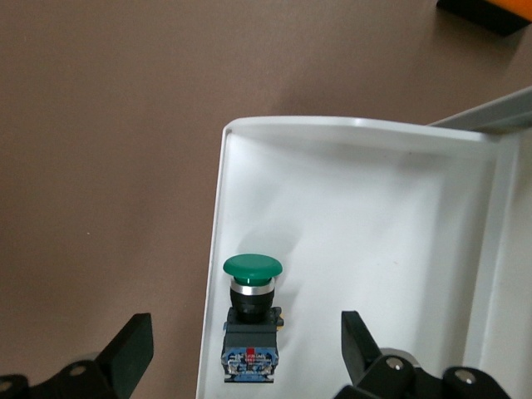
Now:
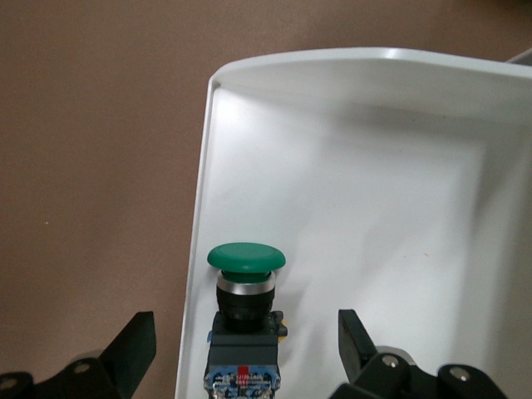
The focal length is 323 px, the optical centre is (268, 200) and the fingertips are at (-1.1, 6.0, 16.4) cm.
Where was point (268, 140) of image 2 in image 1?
[270, 174]
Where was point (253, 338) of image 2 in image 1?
[257, 327]
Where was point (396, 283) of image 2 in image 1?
[372, 286]
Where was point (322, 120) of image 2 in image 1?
[313, 158]
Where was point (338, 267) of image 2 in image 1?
[325, 273]
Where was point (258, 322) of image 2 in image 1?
[262, 315]
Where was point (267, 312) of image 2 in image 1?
[268, 307]
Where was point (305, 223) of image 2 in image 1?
[299, 238]
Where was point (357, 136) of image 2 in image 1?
[340, 170]
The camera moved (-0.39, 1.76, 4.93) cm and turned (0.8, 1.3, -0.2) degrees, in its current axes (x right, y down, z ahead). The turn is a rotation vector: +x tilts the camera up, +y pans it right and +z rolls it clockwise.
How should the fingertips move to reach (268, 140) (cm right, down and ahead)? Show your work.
In image 1: (270, 174)
Lens distortion: small
Without the rotation = (270, 174) rotated by (-0.8, -1.3, 0.2) degrees = (263, 179)
Parallax in y = 179 − 140 = 39 px
Pixels from centre = 179 − 200 = -21 px
Depth = (focal length × move down − pixels from centre × move ahead) ÷ parallax = (323 × 1.76 − (-21) × 4.93) ÷ 39 = (568.48 − (-103.53)) ÷ 39 = 672.01 ÷ 39 = 17.2 cm
Right of the camera = (x − centre x) × depth ÷ focal length = (268 − 268) × 17.2 ÷ 323 = 0.0 cm
Down from the camera = (y − centre y) × depth ÷ focal length = (140 − 200) × 17.2 ÷ 323 = -3.2 cm
Offset = (right, down, depth) − fingertips = (0.0, -3.2, 17.2) − (-1.1, 6.0, 16.4) = (1.1, -9.2, 0.8) cm
Is that point where the fingertips would close? no
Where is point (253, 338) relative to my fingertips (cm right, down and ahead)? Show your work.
In image 1: (257, 327)
Lens distortion: small
Without the rotation = (257, 327) rotated by (-0.8, -1.3, 0.2) degrees = (249, 332)
Parallax in y = 332 − 338 = -6 px, too small to triangulate
Depth ≈ 15.2 cm
Right of the camera = (x − centre x) × depth ÷ focal length = (253 − 268) × 15.2 ÷ 323 = -0.7 cm
Down from the camera = (y − centre y) × depth ÷ focal length = (338 − 200) × 15.2 ÷ 323 = 6.5 cm
Offset = (right, down, depth) − fingertips = (-0.7, 6.5, 15.2) − (-1.1, 6.0, 16.4) = (0.4, 0.5, -1.2) cm
Is that point where the fingertips would close? yes
